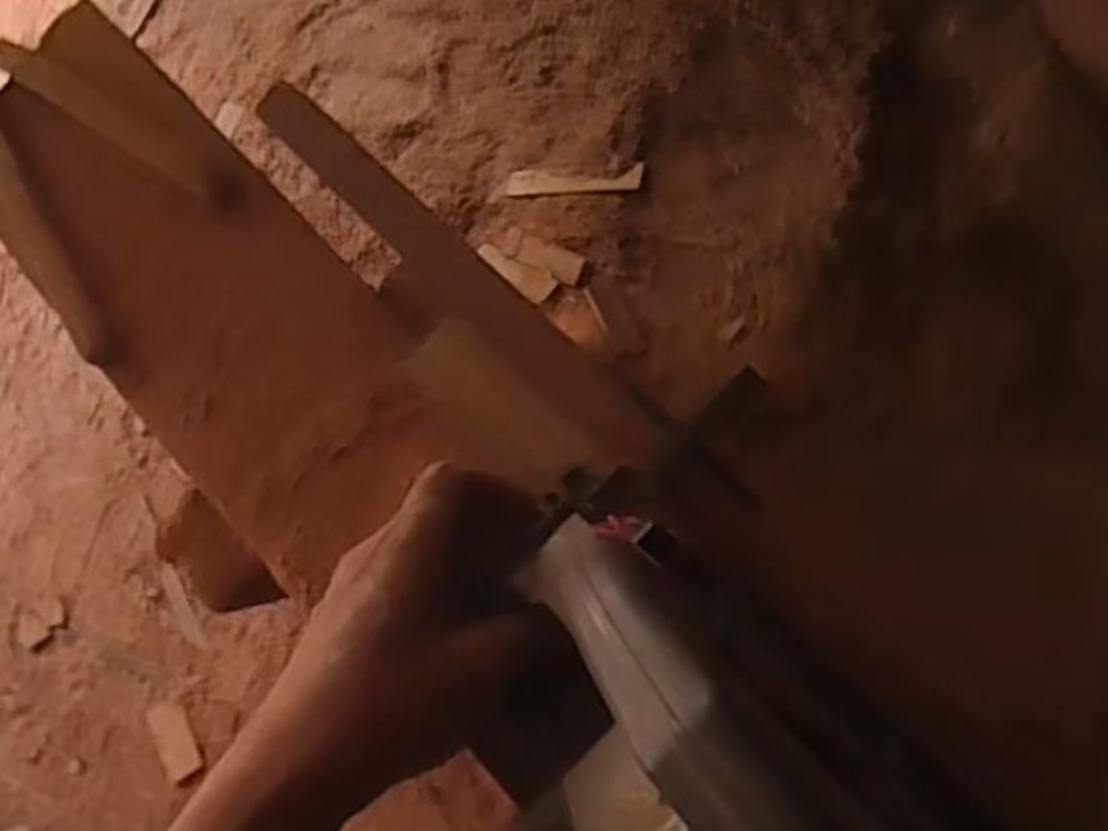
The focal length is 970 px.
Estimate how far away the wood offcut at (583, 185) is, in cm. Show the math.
Opposite edges: (506, 186), (643, 176)
Real size ≈ 16.7 cm
Size in the image = √((643 − 506)² + (186 − 176)²) = 137 px
Depth = focal length × real size ÷ size in the image = 970 × 16.7 ÷ 137 = 118.2 cm
